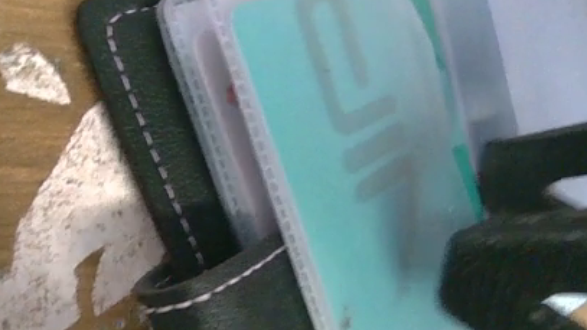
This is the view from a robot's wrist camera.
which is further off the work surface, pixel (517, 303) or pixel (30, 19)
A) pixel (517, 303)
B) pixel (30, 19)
A

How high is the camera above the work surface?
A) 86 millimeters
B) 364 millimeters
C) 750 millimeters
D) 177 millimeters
A

